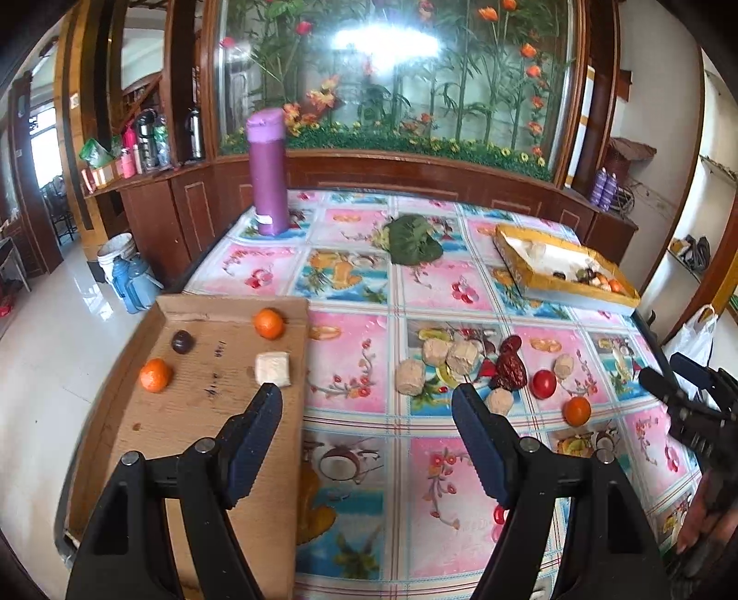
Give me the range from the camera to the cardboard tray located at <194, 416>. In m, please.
Roughly 0.216 m.
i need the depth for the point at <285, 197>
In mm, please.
The depth is 452 mm.
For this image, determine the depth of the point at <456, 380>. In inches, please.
The depth is 10.8 in.
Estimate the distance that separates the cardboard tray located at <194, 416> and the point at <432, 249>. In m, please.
Straight line: 0.408 m.
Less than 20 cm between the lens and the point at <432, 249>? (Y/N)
N
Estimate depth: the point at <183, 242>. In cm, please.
It's 126.1 cm away.
